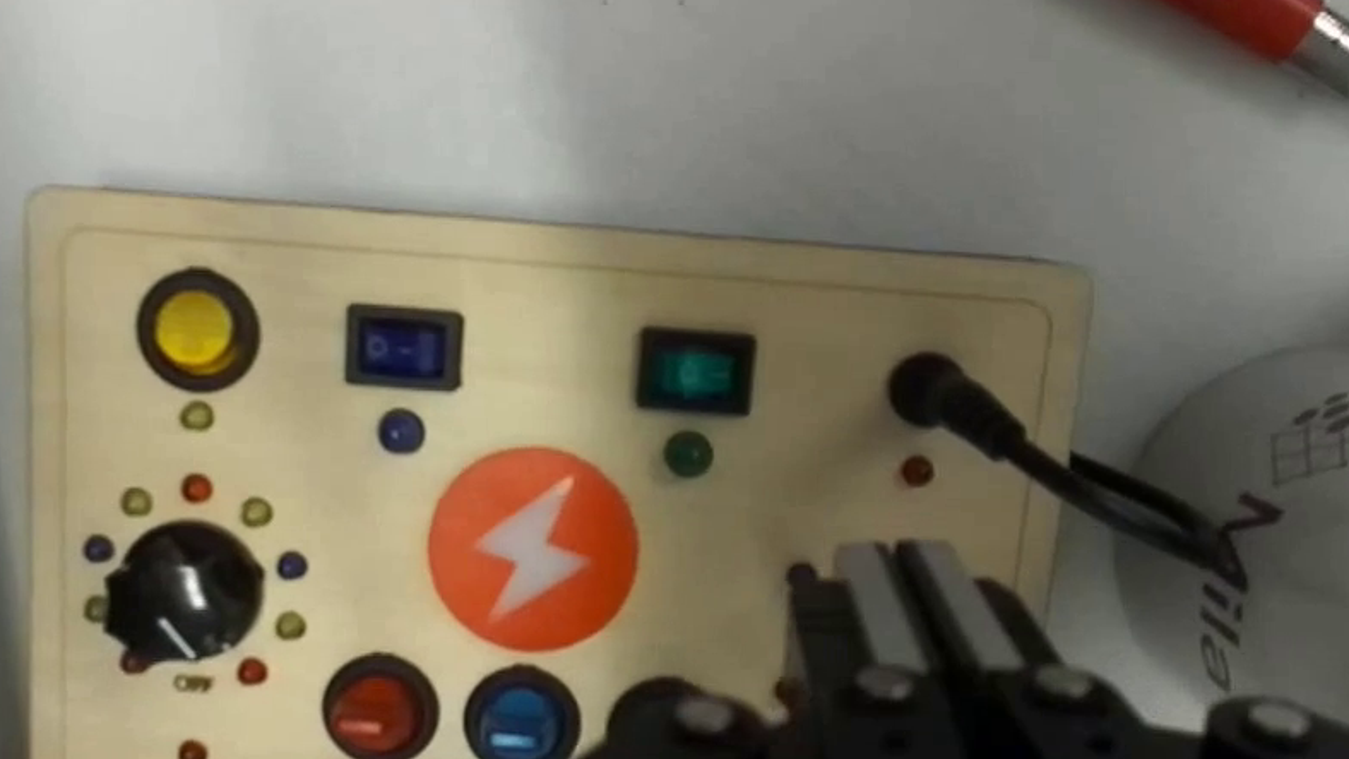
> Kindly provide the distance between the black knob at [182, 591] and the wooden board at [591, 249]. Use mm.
97 millimeters
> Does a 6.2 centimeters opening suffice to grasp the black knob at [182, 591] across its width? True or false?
true
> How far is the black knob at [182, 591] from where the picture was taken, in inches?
9.0 inches
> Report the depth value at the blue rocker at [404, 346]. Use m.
0.229 meters
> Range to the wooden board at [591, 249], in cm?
22.5 centimeters
